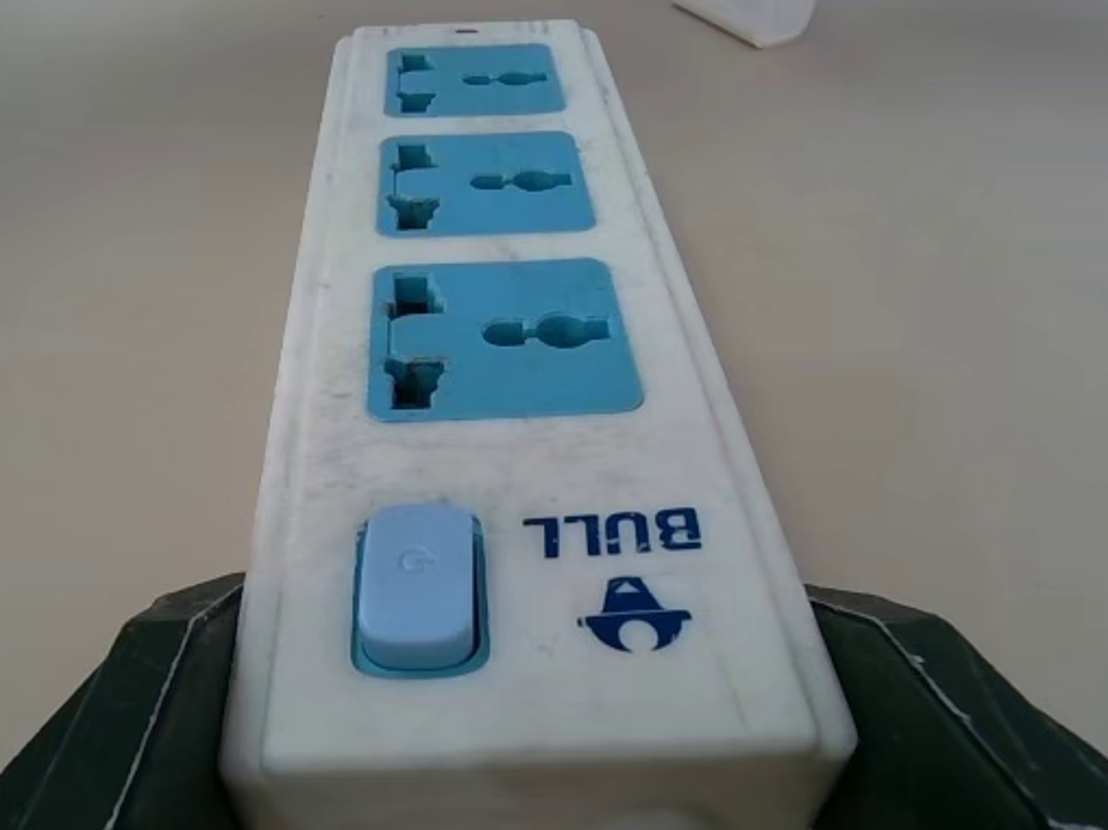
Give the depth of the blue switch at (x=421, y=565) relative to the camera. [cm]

8.0 cm.

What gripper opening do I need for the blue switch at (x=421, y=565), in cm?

1.1 cm, roughly.

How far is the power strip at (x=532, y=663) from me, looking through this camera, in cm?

The camera is 7.6 cm from the power strip at (x=532, y=663).

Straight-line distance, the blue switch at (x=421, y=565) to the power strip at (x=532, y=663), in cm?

They're about 1.4 cm apart.

